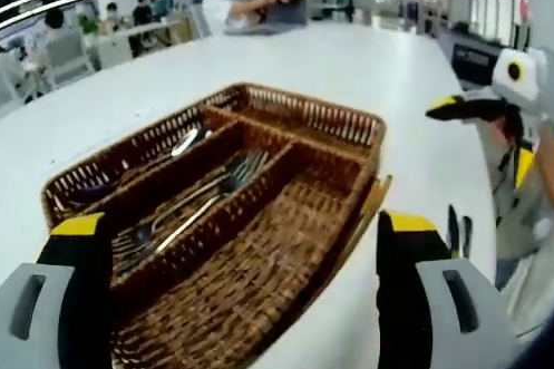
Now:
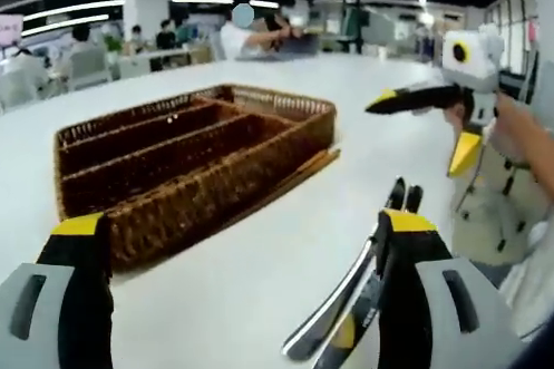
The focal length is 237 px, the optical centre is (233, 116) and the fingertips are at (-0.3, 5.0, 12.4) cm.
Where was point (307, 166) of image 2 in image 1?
[366, 207]
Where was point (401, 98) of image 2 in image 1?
[456, 106]
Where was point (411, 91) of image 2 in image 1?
[466, 101]
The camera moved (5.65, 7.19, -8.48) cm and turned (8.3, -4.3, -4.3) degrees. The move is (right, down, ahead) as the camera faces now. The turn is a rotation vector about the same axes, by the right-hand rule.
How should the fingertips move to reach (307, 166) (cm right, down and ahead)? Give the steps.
Match in image 1: (366, 207)
Lens distortion: too large to triangulate
Depth ≈ 25.6 cm
Right of the camera ≈ 8.4 cm
Down from the camera ≈ 5.7 cm
From the fingertips = (right, down, depth) − fingertips = (8.4, 5.7, 25.6) − (-0.3, 5.0, 12.4) = (8.7, 0.7, 13.2) cm
Would the fingertips close on that exact spot? no
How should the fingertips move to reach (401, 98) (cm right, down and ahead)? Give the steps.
Match in image 1: (456, 106)
Lens distortion: too large to triangulate
Depth ≈ 24.0 cm
Right of the camera ≈ 21.0 cm
Down from the camera ≈ -2.2 cm
From the fingertips = (right, down, depth) − fingertips = (21.0, -2.2, 24.0) − (-0.3, 5.0, 12.4) = (21.3, -7.2, 11.6) cm
Would the fingertips close on that exact spot? no
